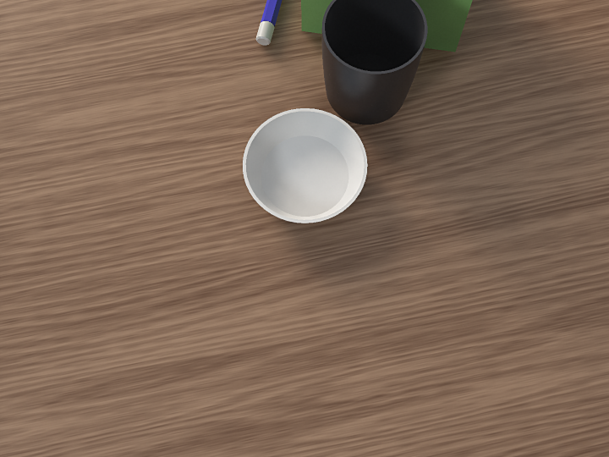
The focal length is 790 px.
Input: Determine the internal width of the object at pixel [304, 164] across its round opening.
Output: ~7.0 centimeters.
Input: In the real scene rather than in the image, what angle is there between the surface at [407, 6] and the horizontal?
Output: ~89°.
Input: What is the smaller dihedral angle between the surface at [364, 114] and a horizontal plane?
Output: ~85°.
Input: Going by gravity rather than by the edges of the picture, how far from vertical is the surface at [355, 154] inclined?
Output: ~25°.
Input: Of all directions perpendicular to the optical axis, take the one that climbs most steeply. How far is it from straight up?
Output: ~71°.
